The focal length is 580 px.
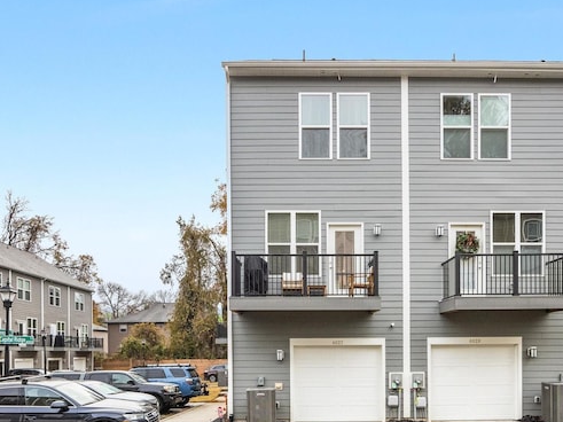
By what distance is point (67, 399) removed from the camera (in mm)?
11271

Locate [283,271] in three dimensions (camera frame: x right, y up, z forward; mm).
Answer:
(55, -1387, 13437)

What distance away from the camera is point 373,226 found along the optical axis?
13745 mm

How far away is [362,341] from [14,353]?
28.7 meters

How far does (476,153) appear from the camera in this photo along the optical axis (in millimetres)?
13914

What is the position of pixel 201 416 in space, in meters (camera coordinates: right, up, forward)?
(-2.30, -5.90, 16.72)

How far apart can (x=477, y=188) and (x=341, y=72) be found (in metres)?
4.27

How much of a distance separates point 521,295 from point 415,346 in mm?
2658

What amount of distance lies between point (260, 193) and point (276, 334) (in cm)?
332

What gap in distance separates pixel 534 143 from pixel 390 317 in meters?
5.45

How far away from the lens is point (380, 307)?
12730mm

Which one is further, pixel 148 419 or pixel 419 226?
pixel 419 226

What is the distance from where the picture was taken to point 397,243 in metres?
13.7

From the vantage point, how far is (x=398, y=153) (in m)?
13.9

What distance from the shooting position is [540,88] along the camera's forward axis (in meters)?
14.0

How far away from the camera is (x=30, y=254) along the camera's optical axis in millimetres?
44419

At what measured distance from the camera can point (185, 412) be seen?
18.7m

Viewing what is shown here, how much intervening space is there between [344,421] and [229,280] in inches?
168

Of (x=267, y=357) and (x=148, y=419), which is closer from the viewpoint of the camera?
(x=148, y=419)

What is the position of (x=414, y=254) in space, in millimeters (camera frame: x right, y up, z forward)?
(3145, -1016, 13656)

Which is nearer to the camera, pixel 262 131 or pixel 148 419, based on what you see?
pixel 148 419
